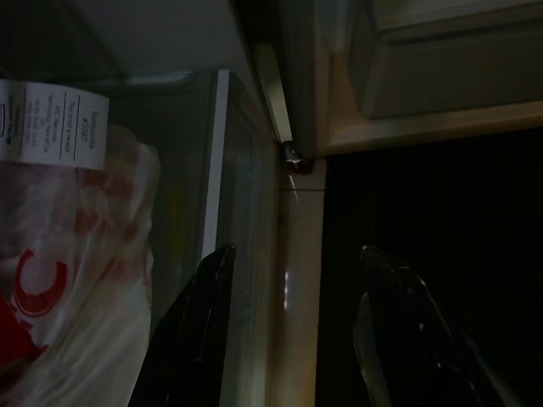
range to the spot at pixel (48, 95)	16 centimeters
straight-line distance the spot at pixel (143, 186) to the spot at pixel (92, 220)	5 centimeters
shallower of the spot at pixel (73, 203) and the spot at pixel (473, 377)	The spot at pixel (473, 377)
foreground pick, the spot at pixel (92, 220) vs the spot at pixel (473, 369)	The spot at pixel (473, 369)
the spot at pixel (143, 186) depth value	23 centimeters
